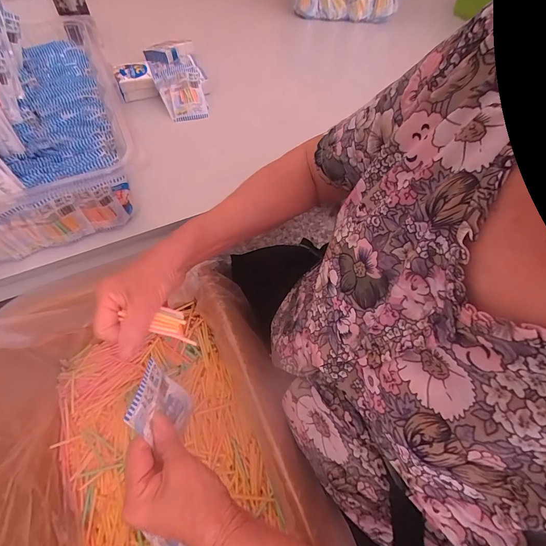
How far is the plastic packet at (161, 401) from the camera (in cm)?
31.7
